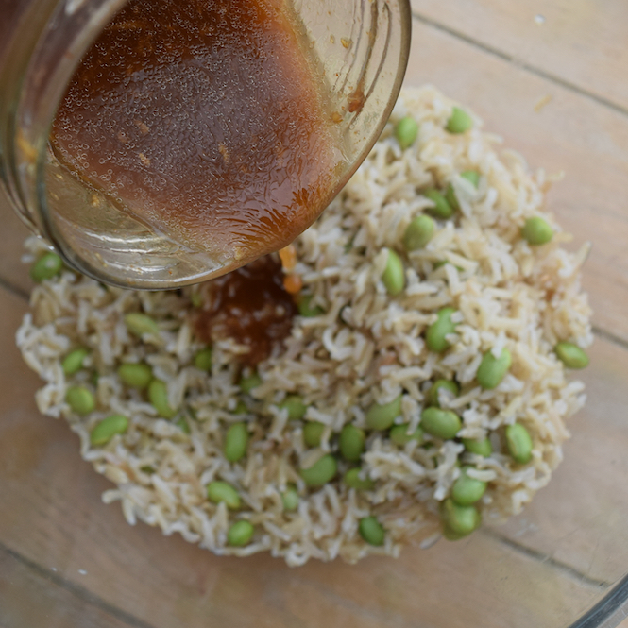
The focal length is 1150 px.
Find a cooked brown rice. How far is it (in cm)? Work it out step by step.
Position in the image: (341, 359)
Edge pixels: (90, 461), (583, 258)
Span in the image = sqrt((583 - 90)**2 + (461 - 258)**2) = 533 px
True span ~ 15.5 cm
Depth = focal length * true span / span in the image = 1150 * 15.5 / 533 = 33.4 cm
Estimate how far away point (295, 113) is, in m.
0.241
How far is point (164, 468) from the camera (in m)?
0.338
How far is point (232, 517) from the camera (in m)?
0.336
